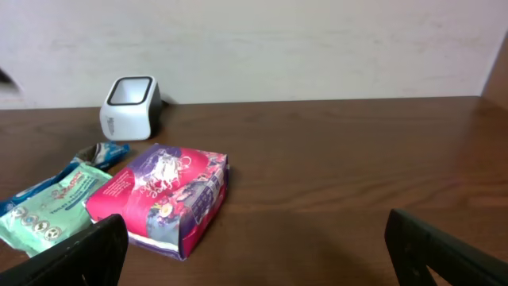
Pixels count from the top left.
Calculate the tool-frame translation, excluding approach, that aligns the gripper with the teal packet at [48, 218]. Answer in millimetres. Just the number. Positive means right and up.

[-218, -116]

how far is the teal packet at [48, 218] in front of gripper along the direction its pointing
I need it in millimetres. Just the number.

141

